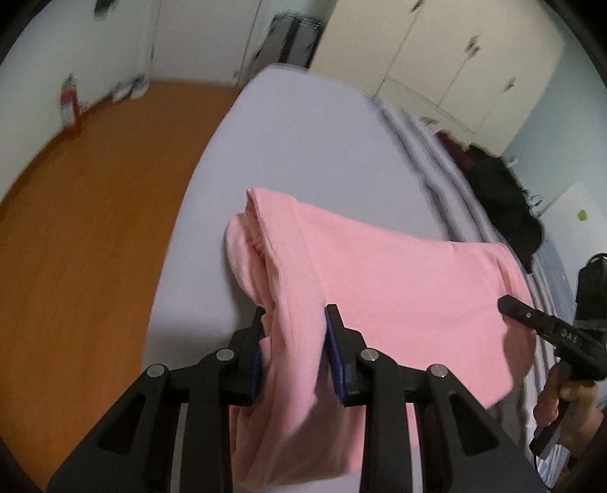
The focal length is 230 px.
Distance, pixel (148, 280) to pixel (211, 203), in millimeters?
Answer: Straight line: 580 millimeters.
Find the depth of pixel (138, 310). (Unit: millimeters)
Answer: Around 561 millimeters.
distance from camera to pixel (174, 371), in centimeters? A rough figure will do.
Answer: 7 centimeters.
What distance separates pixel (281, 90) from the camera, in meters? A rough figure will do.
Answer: About 0.48 meters from the camera.
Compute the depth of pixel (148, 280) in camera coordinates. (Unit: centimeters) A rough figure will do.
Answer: Roughly 62 centimeters.
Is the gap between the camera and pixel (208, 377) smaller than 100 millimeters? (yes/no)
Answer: Yes
